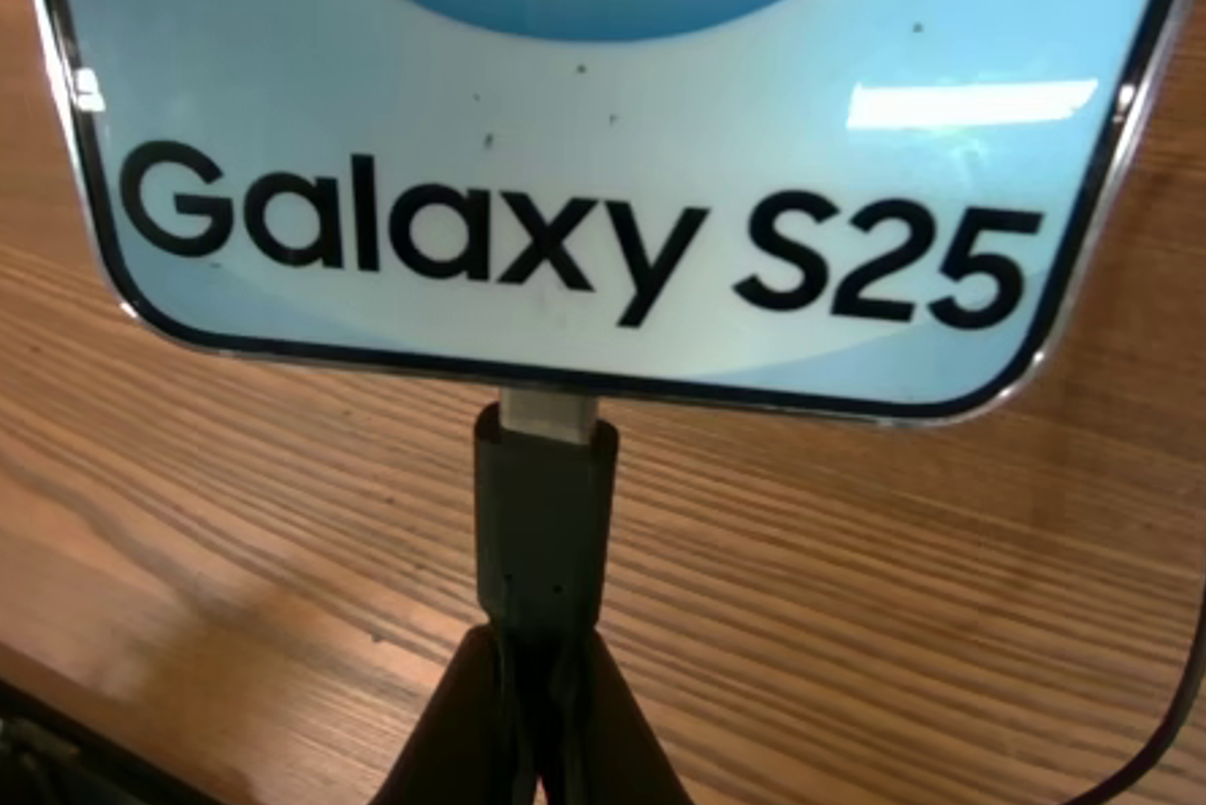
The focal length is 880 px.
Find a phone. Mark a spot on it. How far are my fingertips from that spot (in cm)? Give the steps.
Where the fingertips would meet: pixel (534, 667), depth ≈ 9.5 cm
Phone: pixel (657, 128), depth ≈ 5.7 cm
Forward = object depth - fingertip depth = 5.7 - 9.5 = -3.8 cm
Right of the fingertips ≈ 0.8 cm
Down from the fingertips ≈ -4.9 cm
Straight-line distance = √(forward² + right² + down²) = √((-3.8)² + 0.8² + (-4.9)²) = 6.3 cm
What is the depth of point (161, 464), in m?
0.433
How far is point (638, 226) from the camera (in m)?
0.061
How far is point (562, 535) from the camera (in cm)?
8.1
